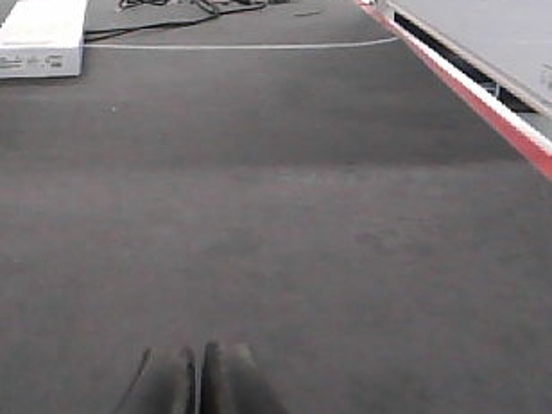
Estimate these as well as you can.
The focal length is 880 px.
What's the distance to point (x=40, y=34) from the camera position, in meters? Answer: It's about 1.40 m away.
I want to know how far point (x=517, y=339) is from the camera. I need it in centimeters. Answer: About 56 cm from the camera.
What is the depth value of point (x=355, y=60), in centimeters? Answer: Roughly 144 cm.
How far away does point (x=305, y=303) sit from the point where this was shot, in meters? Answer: Roughly 0.60 m.
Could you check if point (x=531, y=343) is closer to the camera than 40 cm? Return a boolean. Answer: False
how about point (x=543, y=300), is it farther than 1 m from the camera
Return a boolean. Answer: False
